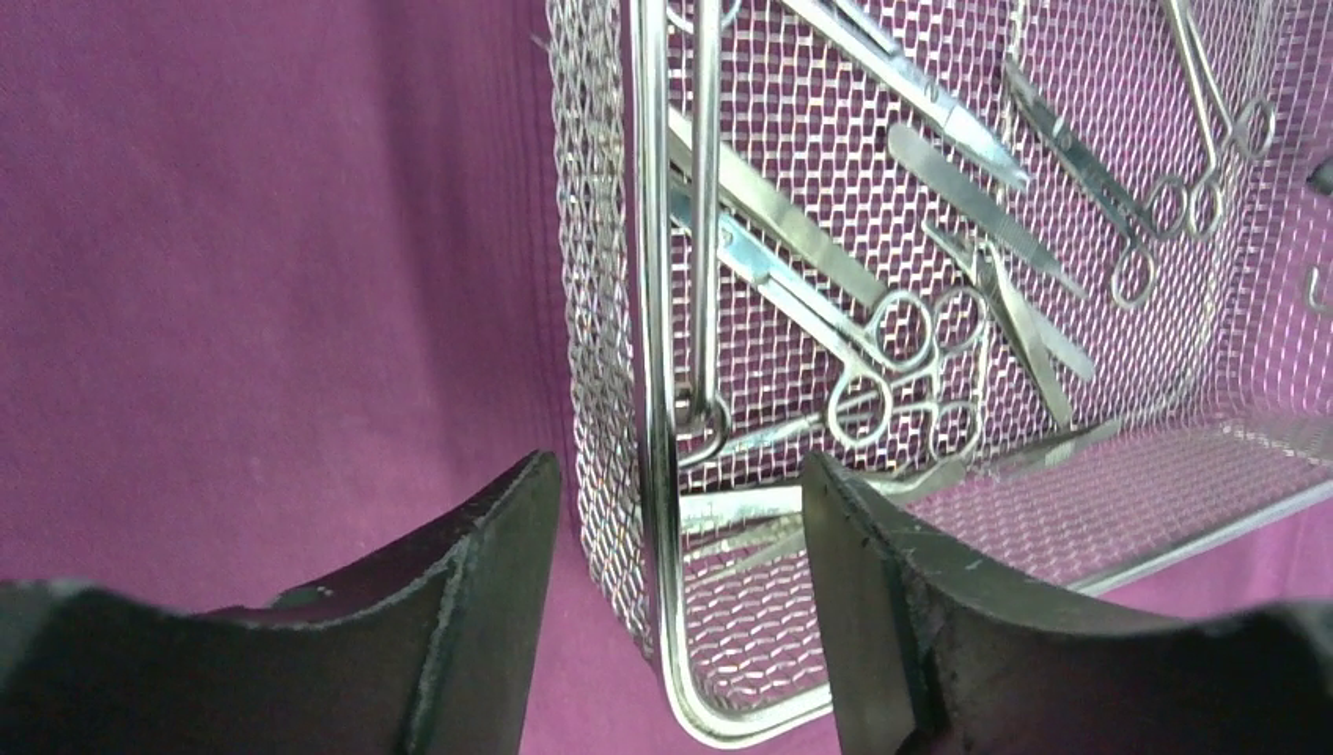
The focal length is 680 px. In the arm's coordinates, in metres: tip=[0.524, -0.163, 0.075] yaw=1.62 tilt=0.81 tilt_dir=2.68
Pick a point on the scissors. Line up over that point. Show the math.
Scissors: pixel (1090, 172)
Spot straight below the gripper: (602, 420)
Gap right in the picture ~ 0.199 m
Gap up in the picture ~ 0.077 m
Picture right, in the arm's axes = (cos(yaw), sin(yaw)) = (cos(1.62), sin(1.62)) = (-0.049, 0.999)
Picture up, in the arm's axes = (-sin(yaw), cos(yaw)) = (-0.999, -0.049)
Move = gap right * picture right + gap up * picture up = 0.199 * (-0.049, 0.999) + 0.077 * (-0.999, -0.049) = (-0.087, 0.195) m
Target = tip + move = (0.524, -0.163) + (-0.087, 0.195) = (0.437, 0.032) m
Distance to move = sqrt((-0.087)**2 + 0.195**2) = 0.214 m
Lined up to begin with (within 0.02 m)? 0.214 >= 0.02, so no
